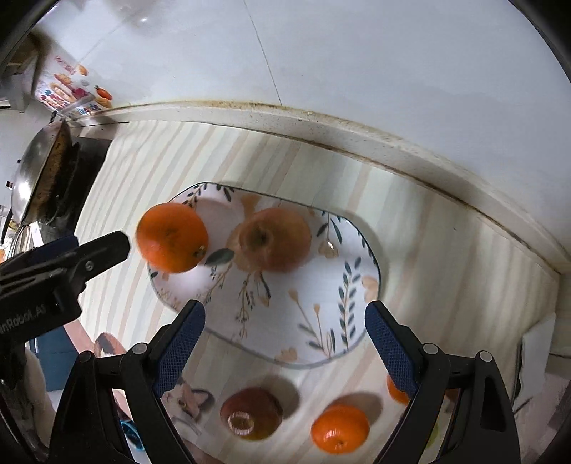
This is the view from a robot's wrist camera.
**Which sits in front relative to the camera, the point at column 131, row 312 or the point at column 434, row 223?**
the point at column 434, row 223

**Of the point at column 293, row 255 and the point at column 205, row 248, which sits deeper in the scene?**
the point at column 205, row 248

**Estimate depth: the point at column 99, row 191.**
34.2 cm

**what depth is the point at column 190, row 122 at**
31.2 cm

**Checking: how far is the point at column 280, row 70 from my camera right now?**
16.8 cm

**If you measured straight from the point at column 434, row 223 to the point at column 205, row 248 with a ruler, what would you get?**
25.3 cm

